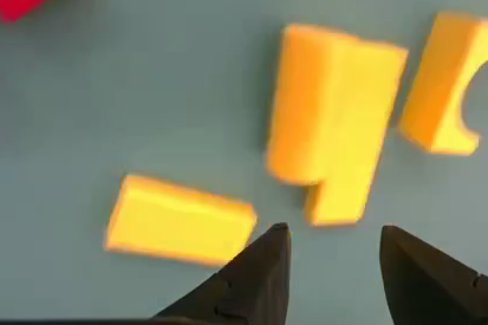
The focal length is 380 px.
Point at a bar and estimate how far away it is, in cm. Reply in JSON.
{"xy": [176, 218], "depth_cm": 16.7}
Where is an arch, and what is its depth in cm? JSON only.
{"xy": [454, 82], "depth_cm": 16.6}
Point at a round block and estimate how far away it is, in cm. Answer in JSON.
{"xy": [301, 117], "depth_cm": 14.9}
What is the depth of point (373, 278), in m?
0.260
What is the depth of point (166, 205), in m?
0.162
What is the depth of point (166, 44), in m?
0.145
